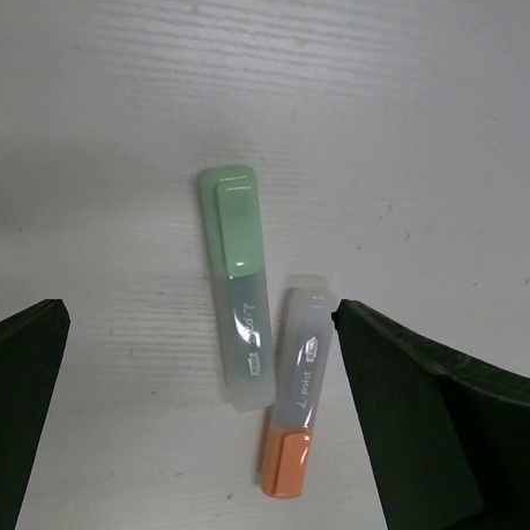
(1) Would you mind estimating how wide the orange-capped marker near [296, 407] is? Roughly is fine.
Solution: 2 cm
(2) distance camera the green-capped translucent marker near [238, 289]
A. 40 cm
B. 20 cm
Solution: B
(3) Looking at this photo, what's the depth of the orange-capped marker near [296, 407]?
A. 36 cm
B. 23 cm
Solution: B
